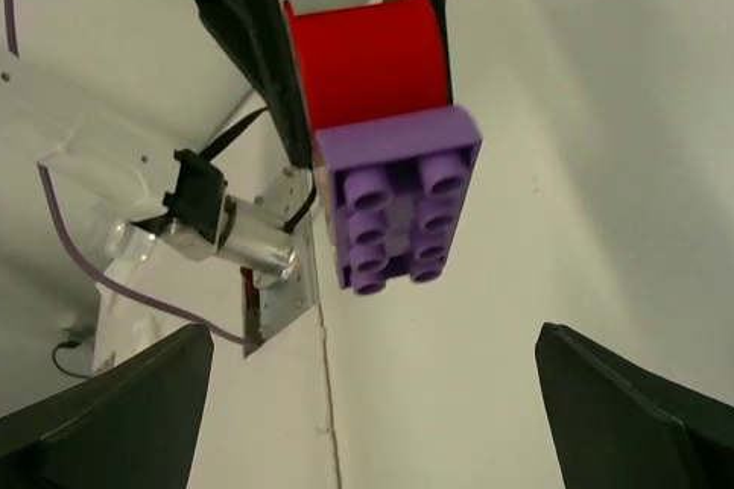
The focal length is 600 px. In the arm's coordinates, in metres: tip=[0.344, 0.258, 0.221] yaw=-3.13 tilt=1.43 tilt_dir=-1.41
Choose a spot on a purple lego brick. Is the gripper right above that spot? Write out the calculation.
Purple lego brick: at (398, 170)
Spot straight below the gripper: (717, 457)
Offset right in the picture ≈ 0.031 m (measured in the arm's xy plane; from this camera angle, the point appears left of the landing spot)
Offset up in the picture ≈ 0.024 m
Picture right, in the arm's axes = (cos(yaw), sin(yaw)) = (cos(-3.13), sin(-3.13)) = (-1.000, -0.012)
Picture up, in the arm's axes = (-sin(yaw), cos(yaw)) = (0.012, -1.000)
Move = offset right × picture right + offset up × picture up = 0.031 × (-1.000, -0.012) + 0.024 × (0.012, -1.000) = (-0.031, -0.024) m
Target = tip + move = (0.344, 0.258) + (-0.031, -0.024) = (0.313, 0.234) m
Length of the move = √((-0.031)² + (-0.024)²) = 0.039 m
Lined up (within 0.02 m)? 0.039 ≥ 0.02, so no
